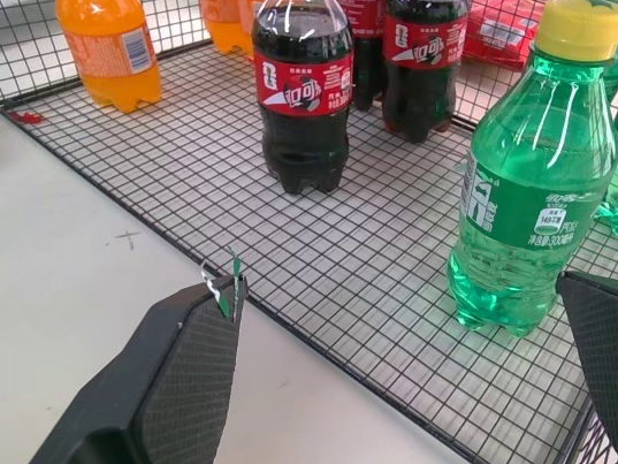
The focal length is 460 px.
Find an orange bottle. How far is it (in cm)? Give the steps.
Position in the image: (100, 20)
Edge pixels: (73, 55), (149, 33)
Span in the image = √((149 − 73)² + (55 − 33)²) = 79 px
Physical span ≈ 6.1 cm
Depth = focal length × physical span ÷ span in the image = 460 × 6.1 ÷ 79 = 35.5 cm
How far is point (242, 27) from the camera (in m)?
0.454
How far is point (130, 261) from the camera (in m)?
0.282
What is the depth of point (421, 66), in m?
0.338
